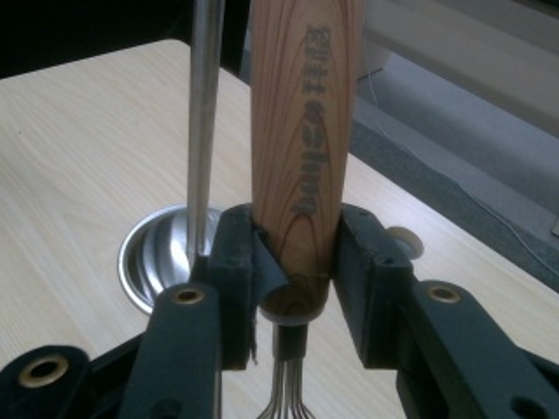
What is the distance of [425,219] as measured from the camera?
48.9cm

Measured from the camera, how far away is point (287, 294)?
0.096 metres

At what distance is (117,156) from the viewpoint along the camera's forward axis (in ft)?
1.511

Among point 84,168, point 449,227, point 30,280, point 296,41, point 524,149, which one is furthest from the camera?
point 524,149

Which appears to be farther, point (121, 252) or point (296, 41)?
point (121, 252)

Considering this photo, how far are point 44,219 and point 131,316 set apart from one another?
0.493ft

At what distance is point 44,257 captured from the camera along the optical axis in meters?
0.352

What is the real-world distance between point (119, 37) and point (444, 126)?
5.143 ft

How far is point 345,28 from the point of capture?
0.080m

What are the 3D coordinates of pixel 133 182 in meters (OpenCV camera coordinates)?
(-0.172, -0.032, 0.438)

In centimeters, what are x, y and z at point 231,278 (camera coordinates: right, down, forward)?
(-1.0, 1.4, 7.5)

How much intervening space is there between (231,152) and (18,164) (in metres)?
0.253

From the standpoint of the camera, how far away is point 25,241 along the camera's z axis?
359 millimetres

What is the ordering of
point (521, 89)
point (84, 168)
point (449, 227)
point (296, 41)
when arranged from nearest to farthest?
point (296, 41) < point (84, 168) < point (449, 227) < point (521, 89)

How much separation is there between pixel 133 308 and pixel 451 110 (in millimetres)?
2148

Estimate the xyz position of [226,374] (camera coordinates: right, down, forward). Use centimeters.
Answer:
(-4.5, 13.7, 31.3)

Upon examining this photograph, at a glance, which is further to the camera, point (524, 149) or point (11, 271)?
point (524, 149)

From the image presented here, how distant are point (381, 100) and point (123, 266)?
192.7 cm

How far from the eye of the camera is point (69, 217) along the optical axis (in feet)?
1.271

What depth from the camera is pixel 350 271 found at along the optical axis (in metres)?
0.088

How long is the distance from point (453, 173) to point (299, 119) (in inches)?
71.18

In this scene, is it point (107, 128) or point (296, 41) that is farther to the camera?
point (107, 128)

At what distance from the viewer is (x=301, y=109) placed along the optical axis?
0.084m
